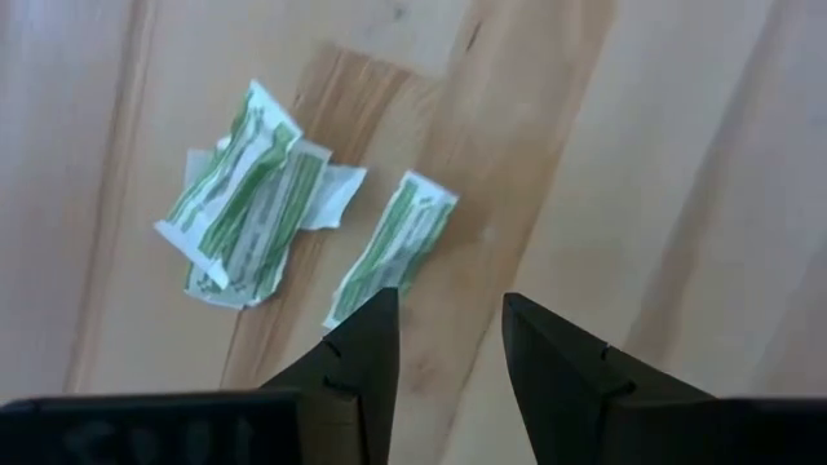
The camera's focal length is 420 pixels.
Looking at this frame, how far are the fingertips from the green-striped packet near (423, 202)? 4.0 cm
